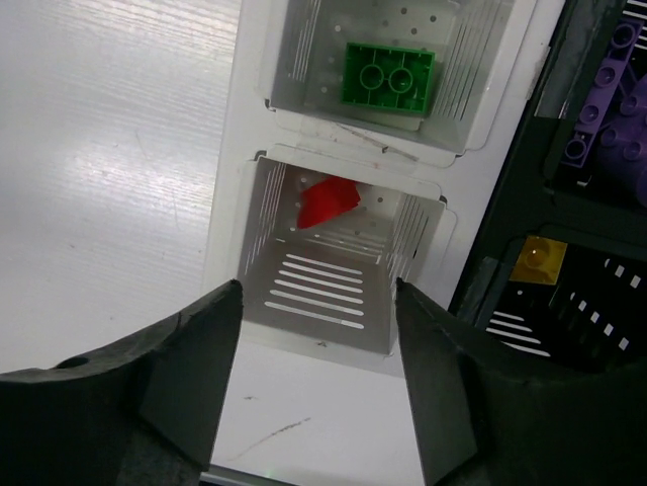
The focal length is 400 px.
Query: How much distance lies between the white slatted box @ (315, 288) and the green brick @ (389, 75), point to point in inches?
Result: The segment joining the white slatted box @ (315, 288) and the green brick @ (389, 75) has a length of 4.9 inches.
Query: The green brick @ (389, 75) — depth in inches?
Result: The distance from the camera to the green brick @ (389, 75) comes out to 8.6 inches.
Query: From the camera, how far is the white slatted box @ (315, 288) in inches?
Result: Seen from the camera, the white slatted box @ (315, 288) lies at a depth of 8.8 inches.
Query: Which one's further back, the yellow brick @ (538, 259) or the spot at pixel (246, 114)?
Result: Checking the yellow brick @ (538, 259) against the spot at pixel (246, 114), the farther from the camera turns out to be the yellow brick @ (538, 259).
